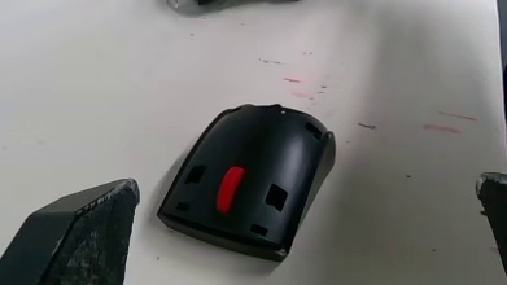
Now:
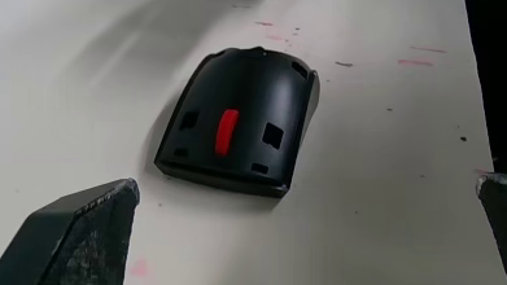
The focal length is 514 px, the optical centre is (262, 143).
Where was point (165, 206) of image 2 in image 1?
[163, 260]
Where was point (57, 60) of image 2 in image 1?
[85, 105]
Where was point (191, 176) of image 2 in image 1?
[191, 232]
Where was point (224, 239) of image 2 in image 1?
out of view
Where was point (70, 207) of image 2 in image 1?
on the gripper
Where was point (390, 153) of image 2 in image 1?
[403, 223]
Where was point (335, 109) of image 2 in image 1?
[350, 172]
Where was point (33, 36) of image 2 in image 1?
[66, 80]
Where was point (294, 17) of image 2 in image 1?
[323, 75]
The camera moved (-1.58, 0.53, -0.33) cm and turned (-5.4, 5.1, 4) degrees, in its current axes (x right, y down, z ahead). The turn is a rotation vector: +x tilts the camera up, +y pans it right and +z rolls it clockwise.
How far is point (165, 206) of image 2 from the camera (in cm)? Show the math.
Same point in image 1: (163, 260)
Lens distortion: small
Without the rotation = (163, 260) rotated by (5.4, -5.1, -4) degrees = (124, 220)
Parallax in x = 124 - 165 = -41 px
Pixels from centre = 124 - 262 = -138 px
Depth = (focal length * move right - pixels from centre * move ahead) / parallax = (514 * (-1.58) - (-138) * (-0.33)) / (-41) = (-812.12 - 45.54) / (-41) = -857.66 / (-41) = 20.9 cm
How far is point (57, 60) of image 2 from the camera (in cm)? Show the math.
Same point in image 1: (85, 105)
Lens distortion: small
Without the rotation = (85, 105) rotated by (5.4, -5.1, -4) degrees = (26, 68)
Parallax in x = 26 - 57 = -31 px
Pixels from centre = 26 - 262 = -236 px
Depth = (focal length * move right - pixels from centre * move ahead) / parallax = (514 * (-1.58) - (-236) * (-0.33)) / (-31) = (-812.12 - 77.88) / (-31) = -890 / (-31) = 28.7 cm
